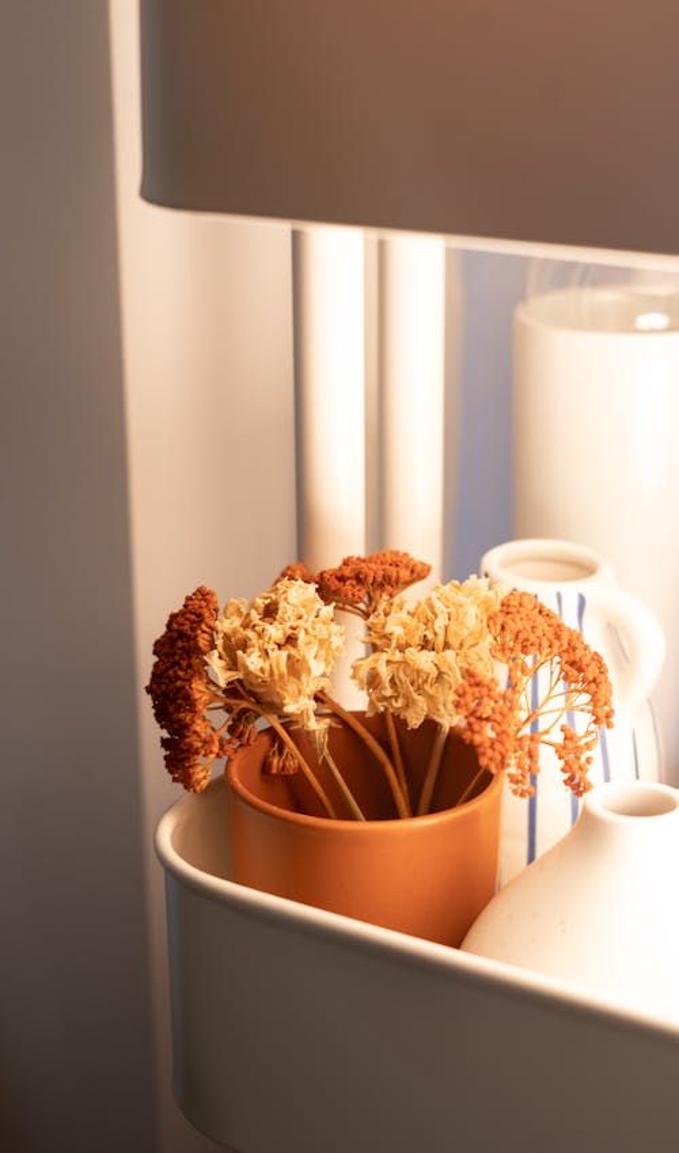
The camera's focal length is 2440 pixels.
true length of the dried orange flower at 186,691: 85 mm
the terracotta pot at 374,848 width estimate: 120 mm
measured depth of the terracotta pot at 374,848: 1065 mm
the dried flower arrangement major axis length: 200 mm
